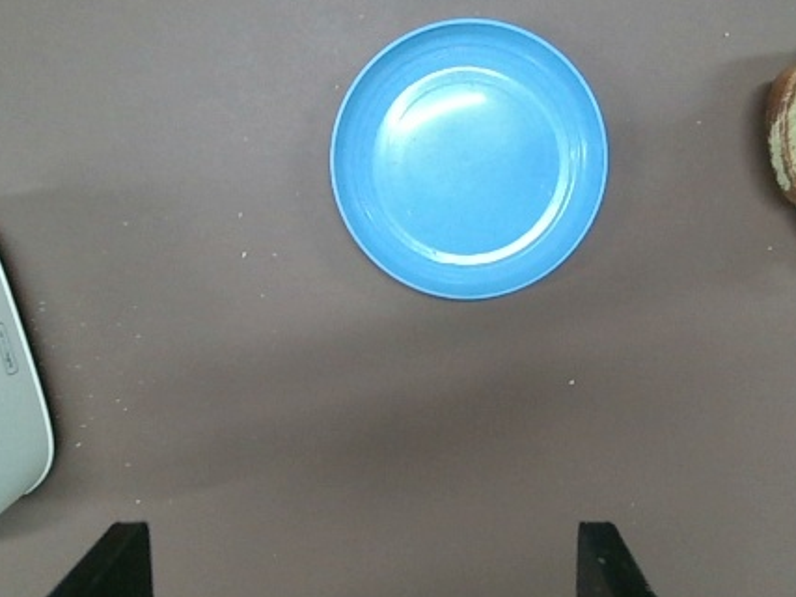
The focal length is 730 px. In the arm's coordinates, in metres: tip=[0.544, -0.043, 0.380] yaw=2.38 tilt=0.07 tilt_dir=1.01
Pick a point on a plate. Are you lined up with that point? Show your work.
Plate: pixel (470, 148)
Spot straight below the gripper: (391, 270)
Offset right in the picture ≈ 0.059 m
Offset up in the picture ≈ 0.086 m
Picture right, in the arm's axes = (cos(yaw), sin(yaw)) = (cos(2.38), sin(2.38)) = (-0.724, 0.690)
Picture up, in the arm's axes = (-sin(yaw), cos(yaw)) = (-0.690, -0.724)
Move = offset right * picture right + offset up * picture up = 0.059 * (-0.724, 0.690) + 0.086 * (-0.690, -0.724) = (-0.102, -0.022) m
New position = tip + move = (0.544, -0.043) + (-0.102, -0.022) = (0.442, -0.065) m
Length of the move = sqrt((-0.102)^2 + (-0.022)^2) = 0.104 m
Lined up (within 0.02 m)? 0.104 >= 0.02, so no
